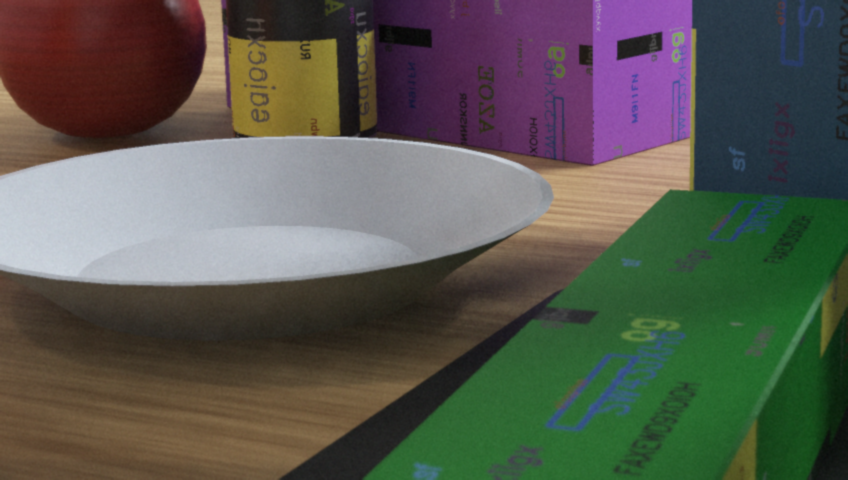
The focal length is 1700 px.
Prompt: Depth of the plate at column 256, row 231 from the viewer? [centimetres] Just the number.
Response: 49.4

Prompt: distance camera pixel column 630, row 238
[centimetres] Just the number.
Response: 34.9

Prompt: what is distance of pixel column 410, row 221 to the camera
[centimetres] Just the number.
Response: 48.5

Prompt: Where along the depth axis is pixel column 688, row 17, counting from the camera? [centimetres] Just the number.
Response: 61.1

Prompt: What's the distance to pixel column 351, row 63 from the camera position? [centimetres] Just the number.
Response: 60.4

